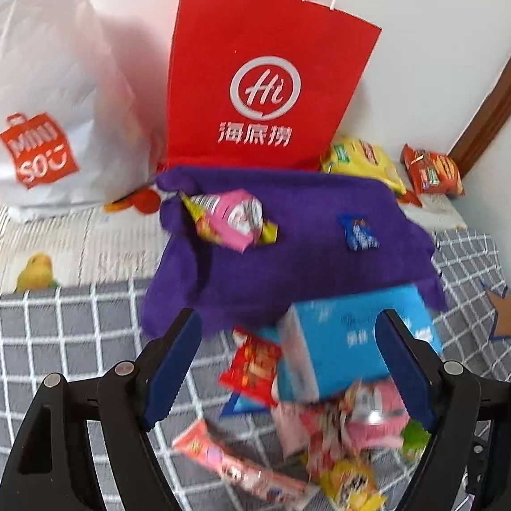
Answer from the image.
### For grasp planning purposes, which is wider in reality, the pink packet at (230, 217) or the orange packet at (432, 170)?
The orange packet

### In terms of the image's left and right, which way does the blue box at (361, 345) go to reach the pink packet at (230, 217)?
Left

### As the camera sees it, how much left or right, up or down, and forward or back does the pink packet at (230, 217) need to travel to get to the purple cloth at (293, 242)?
Right: 6.3 cm, then down: 2.5 cm, then forward: 9.0 cm

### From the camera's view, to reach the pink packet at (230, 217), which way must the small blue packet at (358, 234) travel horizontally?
Left

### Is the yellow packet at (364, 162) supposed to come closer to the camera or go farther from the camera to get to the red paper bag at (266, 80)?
Closer

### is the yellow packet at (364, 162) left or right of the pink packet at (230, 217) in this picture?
Right

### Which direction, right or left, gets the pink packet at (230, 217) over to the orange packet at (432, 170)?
Right

